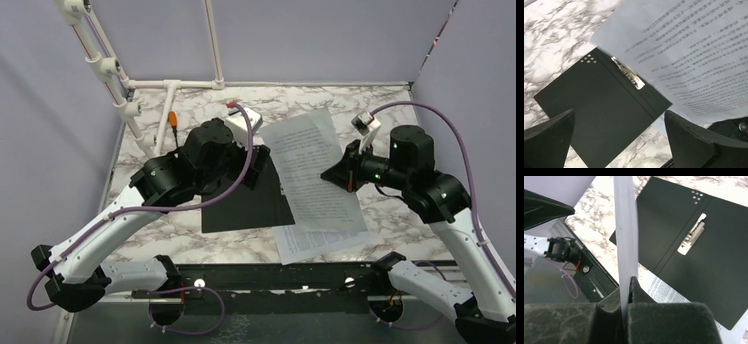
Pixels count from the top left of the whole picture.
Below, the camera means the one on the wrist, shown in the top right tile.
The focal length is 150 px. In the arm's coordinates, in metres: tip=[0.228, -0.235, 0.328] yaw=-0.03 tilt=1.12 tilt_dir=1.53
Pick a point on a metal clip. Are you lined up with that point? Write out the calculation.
Metal clip: pixel (627, 73)
Where the gripper would land if lowered straight down: (621, 125)
Error right in the image ≈ 0.016 m
Error up in the image ≈ 0.163 m
Image right, in the arm's axes = (cos(yaw), sin(yaw)) = (cos(-0.03), sin(-0.03)) = (1.000, -0.030)
Image up, in the arm's axes = (-sin(yaw), cos(yaw)) = (0.030, 1.000)
Move = error right × image right + error up × image up = 0.016 × (1.000, -0.030) + 0.163 × (0.030, 1.000) = (0.021, 0.163) m
New position = tip + move = (0.228, -0.235) + (0.021, 0.163) = (0.249, -0.072) m
Length of the move = √(0.021² + 0.163²) = 0.164 m
Lined up (within 0.02 m)? 0.164 ≥ 0.02, so no
